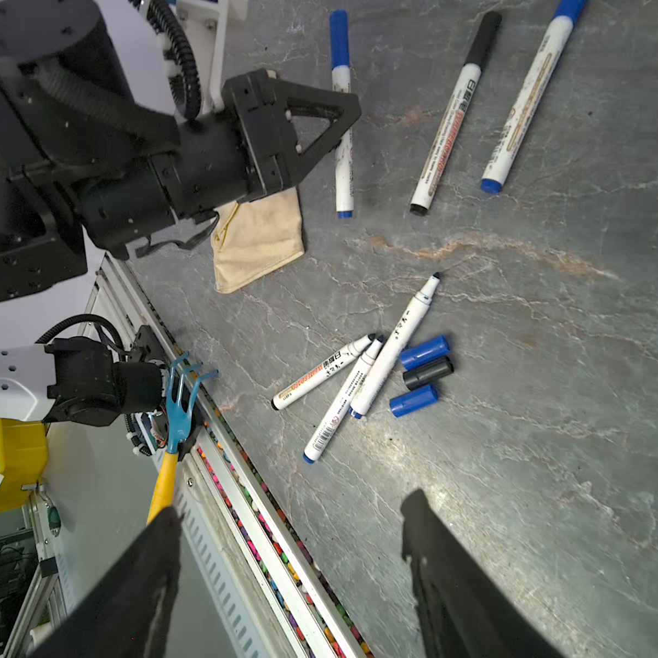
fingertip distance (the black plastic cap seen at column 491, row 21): 32.8cm
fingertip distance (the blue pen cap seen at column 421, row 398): 19.4cm
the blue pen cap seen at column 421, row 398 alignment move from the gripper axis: 9.3cm right / 8.1cm down
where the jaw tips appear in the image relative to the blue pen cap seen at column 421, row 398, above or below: below
